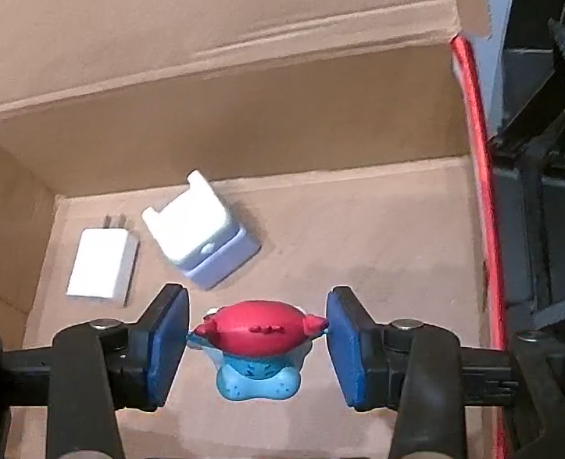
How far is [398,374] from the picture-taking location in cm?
9.7

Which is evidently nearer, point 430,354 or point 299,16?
point 430,354

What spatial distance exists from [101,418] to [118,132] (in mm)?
296

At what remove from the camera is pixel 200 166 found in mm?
373

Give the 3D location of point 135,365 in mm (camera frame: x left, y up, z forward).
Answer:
(25, -24, 98)

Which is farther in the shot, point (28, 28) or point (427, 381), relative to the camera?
point (28, 28)

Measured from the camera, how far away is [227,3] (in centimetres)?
25.8

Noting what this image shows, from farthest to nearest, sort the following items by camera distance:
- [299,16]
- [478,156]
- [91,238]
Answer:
[91,238] > [299,16] > [478,156]

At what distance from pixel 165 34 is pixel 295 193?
13.5 cm

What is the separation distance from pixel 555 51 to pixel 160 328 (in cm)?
19.5

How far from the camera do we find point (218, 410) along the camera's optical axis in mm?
325

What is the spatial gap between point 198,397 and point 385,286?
0.412 feet

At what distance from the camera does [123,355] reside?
0.102 meters

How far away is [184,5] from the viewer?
0.263 meters

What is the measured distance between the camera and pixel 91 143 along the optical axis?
359mm

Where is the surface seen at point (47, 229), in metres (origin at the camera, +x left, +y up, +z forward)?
(0.178, -0.003, 0.420)

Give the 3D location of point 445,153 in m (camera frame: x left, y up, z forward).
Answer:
(-0.096, 0.043, 0.334)

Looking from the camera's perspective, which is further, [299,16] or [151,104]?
[151,104]

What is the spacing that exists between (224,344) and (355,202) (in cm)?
22.8

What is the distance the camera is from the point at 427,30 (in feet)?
0.797

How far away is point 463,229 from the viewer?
31.9cm

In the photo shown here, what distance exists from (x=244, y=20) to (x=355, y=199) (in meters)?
0.135

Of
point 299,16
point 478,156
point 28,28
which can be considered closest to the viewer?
point 478,156
